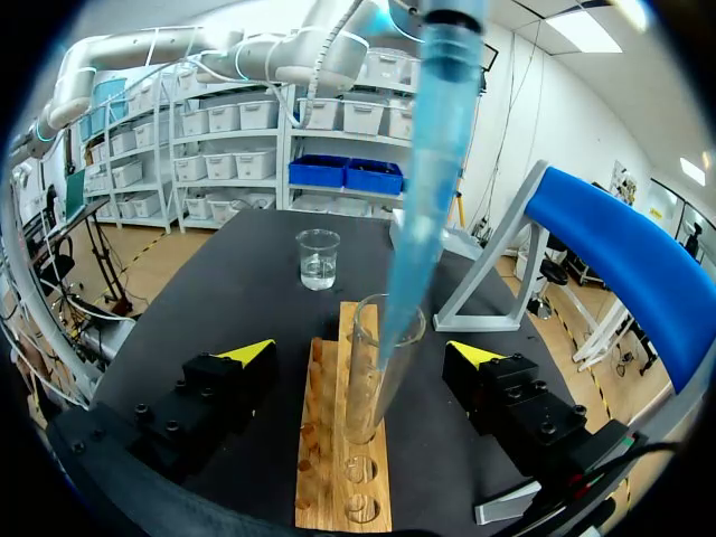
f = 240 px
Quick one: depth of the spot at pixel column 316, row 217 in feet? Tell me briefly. Approximately 2.1 ft.
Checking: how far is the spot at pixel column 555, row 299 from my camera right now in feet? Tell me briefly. Depth: 5.7 ft.
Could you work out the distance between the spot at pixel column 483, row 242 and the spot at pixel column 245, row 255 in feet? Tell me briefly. About 8.3 ft, straight-line.
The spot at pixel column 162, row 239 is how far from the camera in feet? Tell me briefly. 5.8 ft or so.
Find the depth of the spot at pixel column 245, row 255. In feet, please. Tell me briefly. That's 1.4 ft.
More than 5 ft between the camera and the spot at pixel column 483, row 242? Yes
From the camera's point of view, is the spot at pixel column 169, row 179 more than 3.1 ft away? Yes
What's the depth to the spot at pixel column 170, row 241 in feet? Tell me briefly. Its depth is about 5.8 ft.
